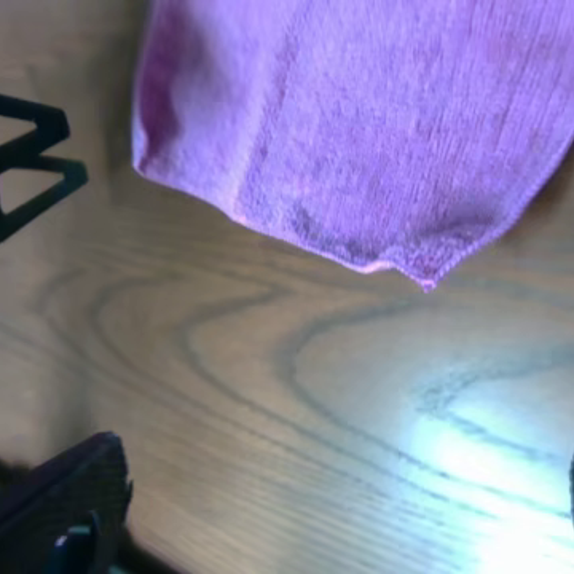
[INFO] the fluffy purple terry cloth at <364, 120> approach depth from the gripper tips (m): 0.195
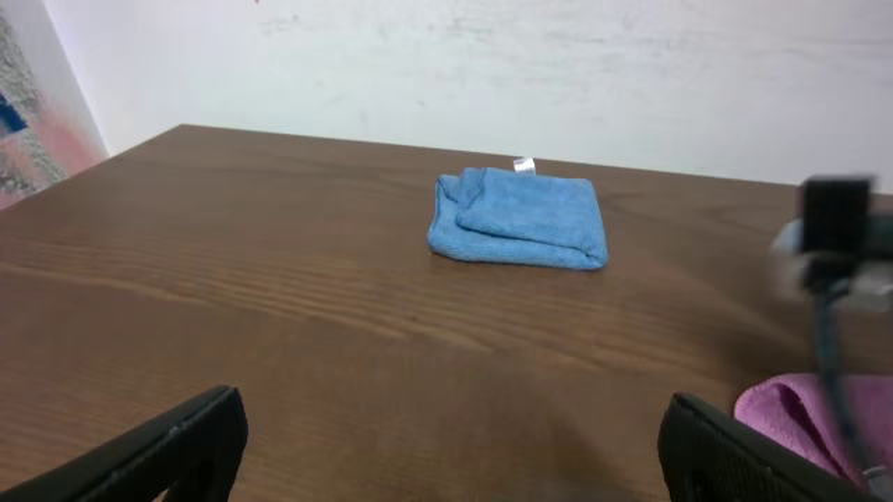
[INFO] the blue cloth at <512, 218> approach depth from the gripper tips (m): 0.318
